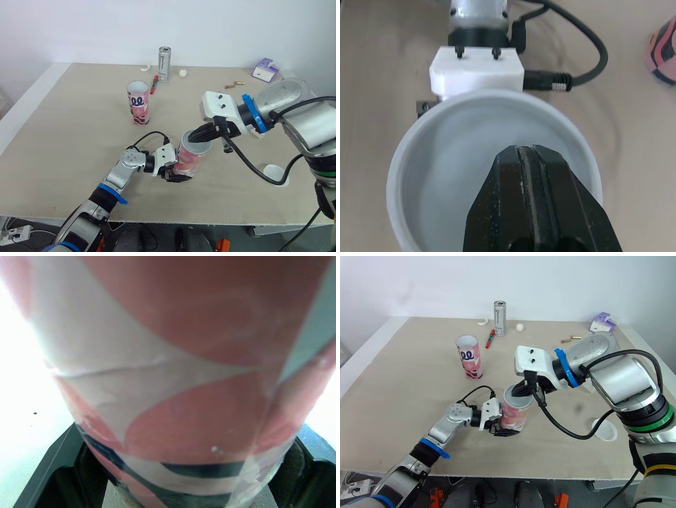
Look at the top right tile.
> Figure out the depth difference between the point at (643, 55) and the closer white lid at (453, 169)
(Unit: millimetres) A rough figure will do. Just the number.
187
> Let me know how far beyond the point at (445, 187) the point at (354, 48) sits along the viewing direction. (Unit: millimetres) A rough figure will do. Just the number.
129
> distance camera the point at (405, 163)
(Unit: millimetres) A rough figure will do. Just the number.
89
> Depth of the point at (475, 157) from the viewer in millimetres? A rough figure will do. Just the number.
108
